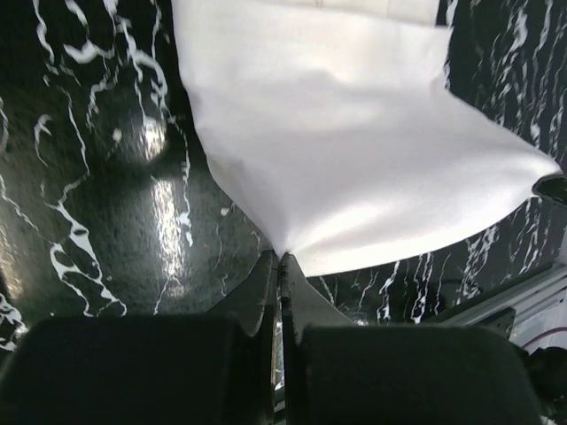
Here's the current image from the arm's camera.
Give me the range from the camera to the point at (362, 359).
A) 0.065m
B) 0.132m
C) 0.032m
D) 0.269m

C) 0.032m

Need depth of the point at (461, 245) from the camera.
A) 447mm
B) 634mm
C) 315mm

A) 447mm

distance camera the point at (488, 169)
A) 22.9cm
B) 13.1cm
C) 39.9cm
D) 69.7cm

A) 22.9cm

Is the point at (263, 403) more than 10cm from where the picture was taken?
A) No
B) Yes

A) No

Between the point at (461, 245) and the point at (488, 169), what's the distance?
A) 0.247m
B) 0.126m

A) 0.247m

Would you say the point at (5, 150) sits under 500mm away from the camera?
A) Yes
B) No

A) Yes

